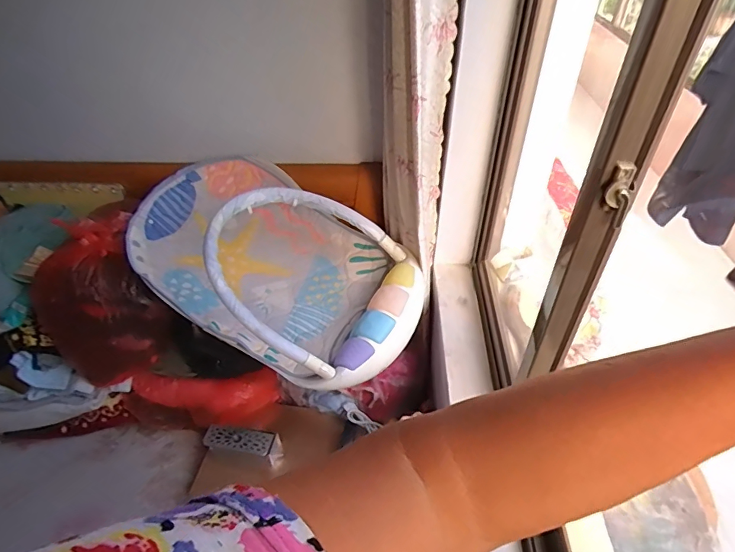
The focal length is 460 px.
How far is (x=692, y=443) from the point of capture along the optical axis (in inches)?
8.52

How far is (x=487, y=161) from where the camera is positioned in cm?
118.4

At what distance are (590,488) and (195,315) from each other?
1.183 m

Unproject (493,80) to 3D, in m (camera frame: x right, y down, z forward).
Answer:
(0.287, -0.444, 1.047)

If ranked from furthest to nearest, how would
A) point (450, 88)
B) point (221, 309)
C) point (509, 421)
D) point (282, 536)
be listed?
point (221, 309) → point (450, 88) → point (509, 421) → point (282, 536)

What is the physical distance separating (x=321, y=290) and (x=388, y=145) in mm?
482

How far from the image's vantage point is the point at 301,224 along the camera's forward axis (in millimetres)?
1460

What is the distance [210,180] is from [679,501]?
176.3 centimetres

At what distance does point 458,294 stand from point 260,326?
557 mm

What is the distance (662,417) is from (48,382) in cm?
162.3

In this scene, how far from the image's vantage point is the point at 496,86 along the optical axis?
3.468 ft

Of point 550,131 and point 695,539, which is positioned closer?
point 550,131

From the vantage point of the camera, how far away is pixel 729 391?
20.7 cm

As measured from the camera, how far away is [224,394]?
1416 millimetres

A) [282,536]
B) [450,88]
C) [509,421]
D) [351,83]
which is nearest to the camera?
[282,536]

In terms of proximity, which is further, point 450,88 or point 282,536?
point 450,88

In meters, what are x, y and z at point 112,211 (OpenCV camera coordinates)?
(-0.796, -0.200, 1.436)

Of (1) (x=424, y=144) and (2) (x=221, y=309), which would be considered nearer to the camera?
(1) (x=424, y=144)

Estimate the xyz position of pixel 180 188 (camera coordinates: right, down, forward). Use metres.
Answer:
(-0.555, -0.259, 1.369)

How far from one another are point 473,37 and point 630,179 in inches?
23.13

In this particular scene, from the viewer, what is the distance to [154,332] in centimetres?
132.8

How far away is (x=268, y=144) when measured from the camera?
59.48 inches

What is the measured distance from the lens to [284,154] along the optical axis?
1560 millimetres
